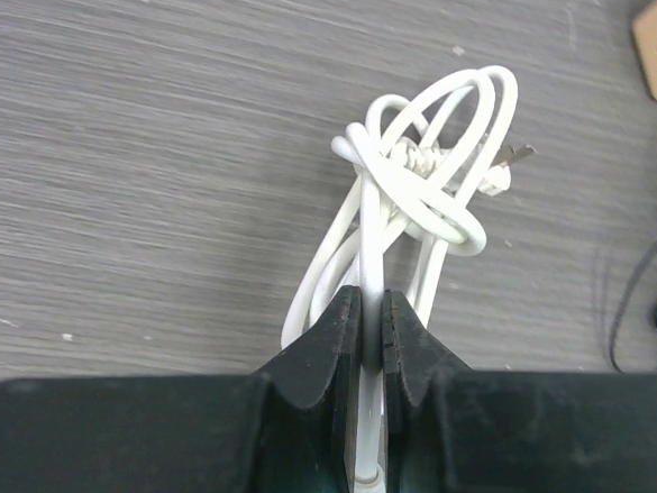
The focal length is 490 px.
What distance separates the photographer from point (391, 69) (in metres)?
0.29

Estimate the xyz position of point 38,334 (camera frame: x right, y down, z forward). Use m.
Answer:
(-0.137, 0.042, 0.244)

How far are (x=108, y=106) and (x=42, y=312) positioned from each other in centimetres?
11.1

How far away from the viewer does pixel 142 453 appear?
3.3 cm

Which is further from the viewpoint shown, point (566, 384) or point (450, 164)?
point (450, 164)

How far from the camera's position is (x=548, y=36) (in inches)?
11.90

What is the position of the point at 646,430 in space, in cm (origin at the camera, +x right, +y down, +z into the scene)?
(2.1, 1.2, 3.0)

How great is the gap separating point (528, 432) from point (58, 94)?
297 millimetres

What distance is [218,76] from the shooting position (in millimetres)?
278

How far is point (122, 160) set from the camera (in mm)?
264

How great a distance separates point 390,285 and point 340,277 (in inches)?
3.29

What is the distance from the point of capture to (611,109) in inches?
11.63

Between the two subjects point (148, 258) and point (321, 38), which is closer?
point (148, 258)

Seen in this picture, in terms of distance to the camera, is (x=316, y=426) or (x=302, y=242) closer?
(x=316, y=426)

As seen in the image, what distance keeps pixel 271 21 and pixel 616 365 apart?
0.28m

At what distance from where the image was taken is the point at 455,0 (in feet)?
0.99

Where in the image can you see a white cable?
(430, 164)

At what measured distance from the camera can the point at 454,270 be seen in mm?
266
